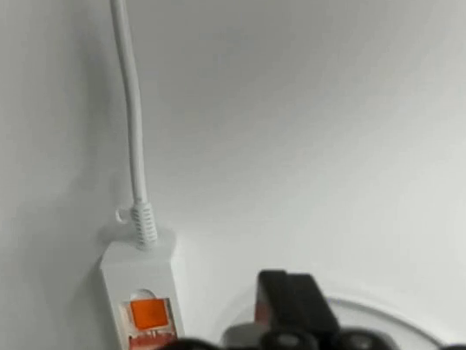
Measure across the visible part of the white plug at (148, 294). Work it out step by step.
Actual size ~ 5.0 cm
Edges: (108, 304), (179, 288)
Size in the image = sqrt((179 - 108)**2 + (304 - 288)**2) = 73 px
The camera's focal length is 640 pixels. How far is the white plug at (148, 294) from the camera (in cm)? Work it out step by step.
Distance = focal length * actual size / size in the image = 640 * 5.0 / 73 = 43.8 cm
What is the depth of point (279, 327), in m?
0.133
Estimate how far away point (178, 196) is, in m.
0.425
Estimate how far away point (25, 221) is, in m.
0.442
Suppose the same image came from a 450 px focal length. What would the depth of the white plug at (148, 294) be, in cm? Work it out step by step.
Distance = focal length * actual size / size in the image = 450 * 5.0 / 73 = 30.8 cm
